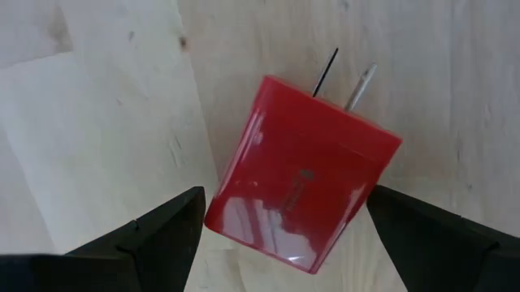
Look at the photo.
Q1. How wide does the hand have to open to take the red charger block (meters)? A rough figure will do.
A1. The red charger block: about 0.05 meters.

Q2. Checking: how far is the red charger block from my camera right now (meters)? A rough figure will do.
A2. The red charger block sits about 0.09 meters away.

